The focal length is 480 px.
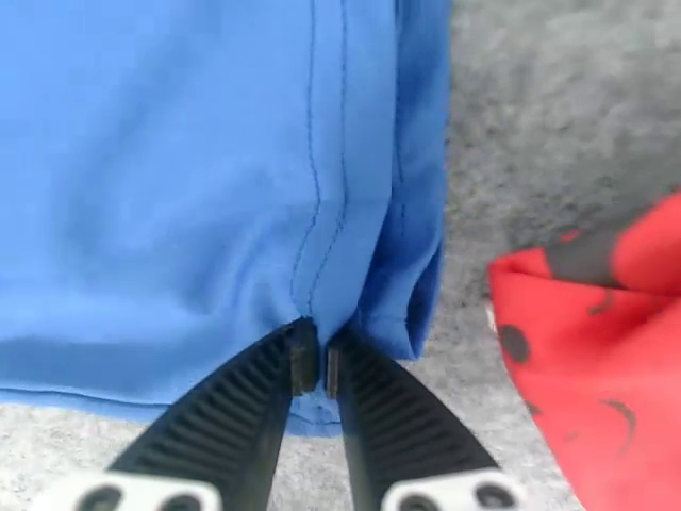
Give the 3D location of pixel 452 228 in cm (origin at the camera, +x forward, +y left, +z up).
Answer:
(13.1, -2.8, 0.8)

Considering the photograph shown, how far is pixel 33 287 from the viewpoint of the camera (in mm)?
137

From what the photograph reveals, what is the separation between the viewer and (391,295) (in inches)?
4.87

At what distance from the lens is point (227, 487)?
7.8cm

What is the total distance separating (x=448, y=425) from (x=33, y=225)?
11.6cm

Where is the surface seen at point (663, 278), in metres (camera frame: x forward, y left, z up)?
(0.107, -0.070, -0.005)

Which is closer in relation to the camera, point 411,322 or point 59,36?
point 59,36

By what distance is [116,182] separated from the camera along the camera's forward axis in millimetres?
121

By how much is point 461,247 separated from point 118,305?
9.9cm

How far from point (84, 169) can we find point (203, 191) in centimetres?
3.0

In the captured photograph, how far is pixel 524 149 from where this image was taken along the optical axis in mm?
116

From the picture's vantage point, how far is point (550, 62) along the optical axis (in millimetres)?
105

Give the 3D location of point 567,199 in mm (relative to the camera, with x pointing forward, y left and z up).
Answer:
(122, -55, 14)

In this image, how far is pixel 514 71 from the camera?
106mm

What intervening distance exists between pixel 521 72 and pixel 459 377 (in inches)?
3.88

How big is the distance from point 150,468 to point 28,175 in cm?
8.5

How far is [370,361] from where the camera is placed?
0.371 ft

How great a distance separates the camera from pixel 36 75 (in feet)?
0.358

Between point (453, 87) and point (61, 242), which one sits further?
point (61, 242)

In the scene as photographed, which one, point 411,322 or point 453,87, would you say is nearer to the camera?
point 453,87

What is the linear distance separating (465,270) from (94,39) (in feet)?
0.354
